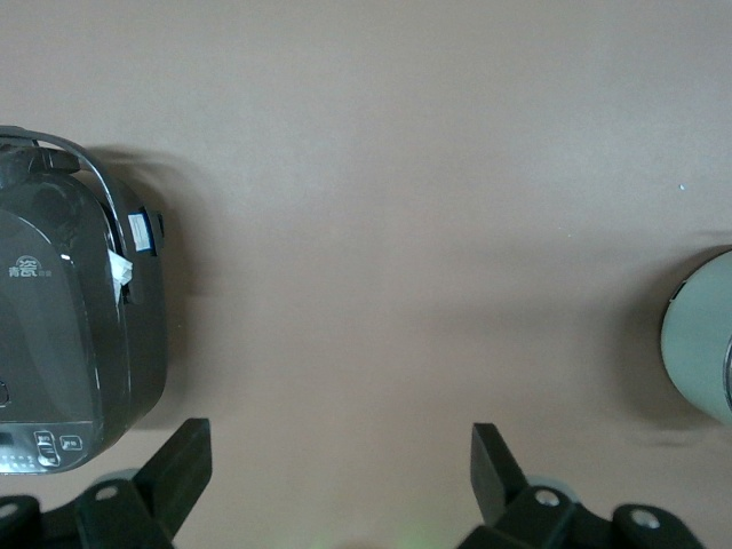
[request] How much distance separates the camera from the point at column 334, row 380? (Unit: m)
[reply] 0.660 meters
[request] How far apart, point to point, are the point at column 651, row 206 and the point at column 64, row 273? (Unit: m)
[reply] 0.710 meters
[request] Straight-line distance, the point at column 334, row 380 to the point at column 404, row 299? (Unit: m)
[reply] 0.161 meters
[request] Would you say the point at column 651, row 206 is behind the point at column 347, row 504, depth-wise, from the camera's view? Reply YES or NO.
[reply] NO
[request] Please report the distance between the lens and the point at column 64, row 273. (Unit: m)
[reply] 0.435 meters
